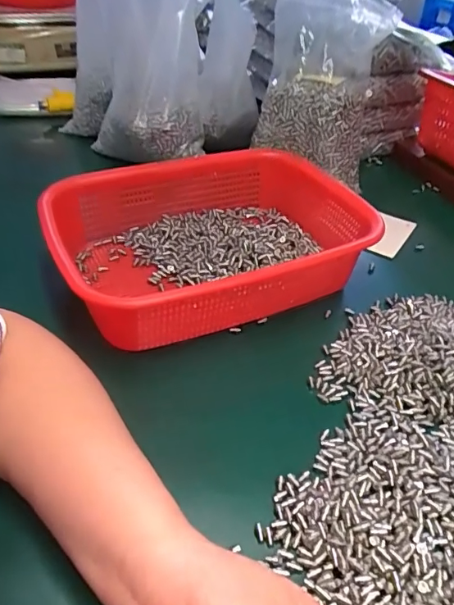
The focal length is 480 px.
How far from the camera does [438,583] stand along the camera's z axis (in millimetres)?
268

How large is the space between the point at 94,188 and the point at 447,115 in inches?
17.72

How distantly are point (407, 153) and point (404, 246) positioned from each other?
23.6 cm

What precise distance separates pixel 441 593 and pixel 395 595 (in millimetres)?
26

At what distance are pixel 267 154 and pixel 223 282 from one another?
9.73 inches

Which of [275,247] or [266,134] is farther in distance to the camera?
[266,134]

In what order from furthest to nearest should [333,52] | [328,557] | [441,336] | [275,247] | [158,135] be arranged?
[158,135] > [333,52] > [275,247] > [441,336] > [328,557]

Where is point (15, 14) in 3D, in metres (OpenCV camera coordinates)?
(-0.450, -0.612, 1.016)

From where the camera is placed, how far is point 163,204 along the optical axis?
53.8 centimetres

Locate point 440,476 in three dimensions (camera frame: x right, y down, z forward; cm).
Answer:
(14.3, 11.6, 32.0)

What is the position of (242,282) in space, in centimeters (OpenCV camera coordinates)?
(1.2, -1.6, 37.0)

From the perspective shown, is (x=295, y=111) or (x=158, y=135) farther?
(x=158, y=135)

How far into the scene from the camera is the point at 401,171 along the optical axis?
2.230 feet

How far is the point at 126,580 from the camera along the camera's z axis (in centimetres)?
21.2

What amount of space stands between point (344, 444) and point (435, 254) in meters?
0.299

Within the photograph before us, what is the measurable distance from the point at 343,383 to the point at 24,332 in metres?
0.241

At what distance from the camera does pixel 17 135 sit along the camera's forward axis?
0.844 metres

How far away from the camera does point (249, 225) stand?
0.551 meters

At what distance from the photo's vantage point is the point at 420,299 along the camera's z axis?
0.463 metres

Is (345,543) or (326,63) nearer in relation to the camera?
(345,543)

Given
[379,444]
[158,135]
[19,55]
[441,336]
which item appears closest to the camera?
[379,444]

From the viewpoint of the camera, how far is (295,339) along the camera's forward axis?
16.37 inches

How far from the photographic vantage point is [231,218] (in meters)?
0.558
